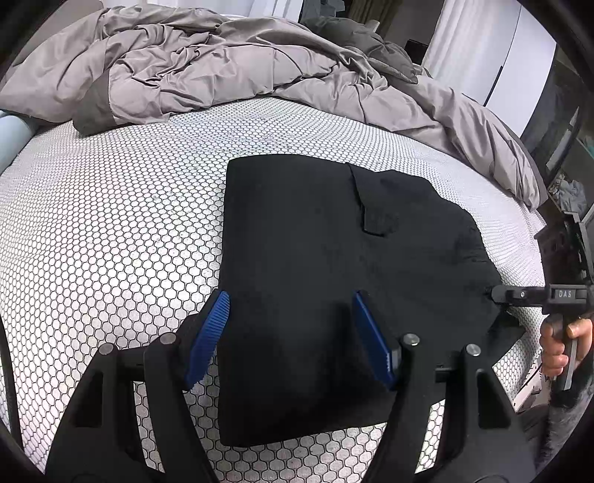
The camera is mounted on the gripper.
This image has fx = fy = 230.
the surface at x=200, y=359 z distance from camera:
7.5 centimetres
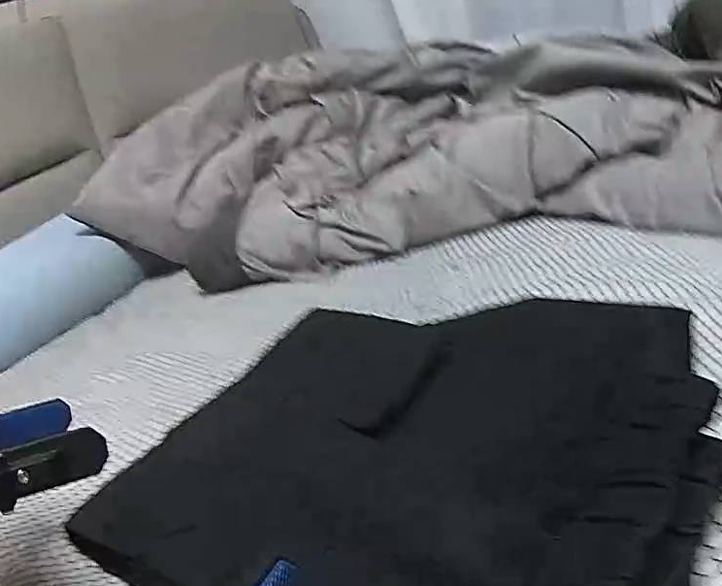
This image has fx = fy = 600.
the surface at x=91, y=97 z distance from camera:
141.7 centimetres
